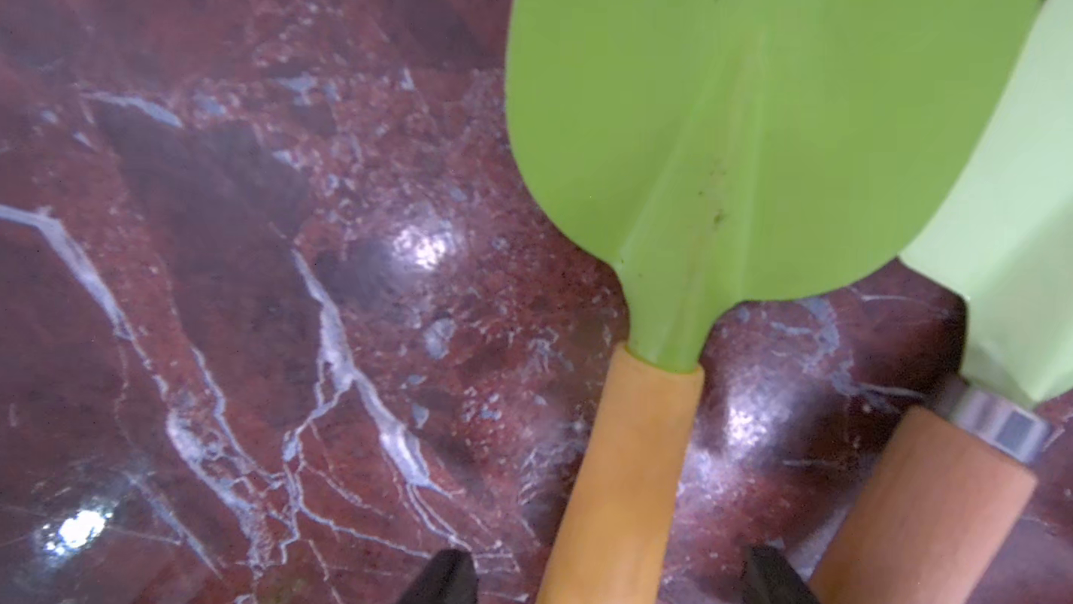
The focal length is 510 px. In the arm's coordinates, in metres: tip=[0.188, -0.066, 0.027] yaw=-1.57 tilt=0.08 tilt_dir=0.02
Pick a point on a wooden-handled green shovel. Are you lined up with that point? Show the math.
Wooden-handled green shovel: pixel (776, 3)
Spot straight below the gripper: (605, 574)
Offset right in the image ≈ 0.025 m
Offset up in the image ≈ 0.090 m
Image right, in the arm's axes = (cos(yaw), sin(yaw)) = (cos(-1.57), sin(-1.57)) = (0.001, -1.000)
Image up, in the arm's axes = (-sin(yaw), cos(yaw)) = (1.000, 0.001)
Move = offset right * image right + offset up * image up = 0.025 * (0.001, -1.000) + 0.090 * (1.000, 0.001) = (0.090, -0.025) m
New position = tip + move = (0.188, -0.066) + (0.090, -0.025) = (0.278, -0.091) m
Distance to move = sqrt(0.090^2 + (-0.025)^2) = 0.093 m
Lined up (within 0.02 m)? 0.093 >= 0.02, so no
